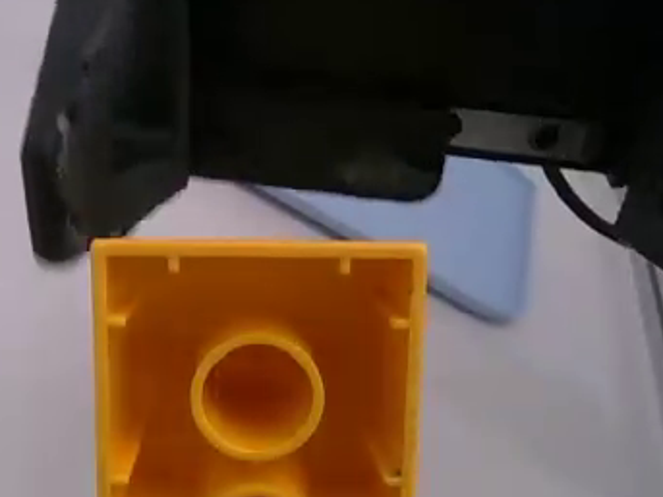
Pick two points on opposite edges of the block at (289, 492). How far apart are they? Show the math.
Actual size ≈ 3.1 cm
Endpoints: (97, 492), (414, 492)
Size in pixels = 414 - 97 = 317 px
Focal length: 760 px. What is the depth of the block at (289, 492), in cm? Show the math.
Distance from the camera = focal length · actual size / size in pixels = 760 · 3.1 / 317 = 7.4 cm
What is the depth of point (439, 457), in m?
0.402
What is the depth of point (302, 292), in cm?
7.6
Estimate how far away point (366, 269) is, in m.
0.074
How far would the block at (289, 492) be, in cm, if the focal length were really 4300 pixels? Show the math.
Distance from the camera = focal length · actual size / size in pixels = 4300 · 3.1 / 317 = 42.1 cm
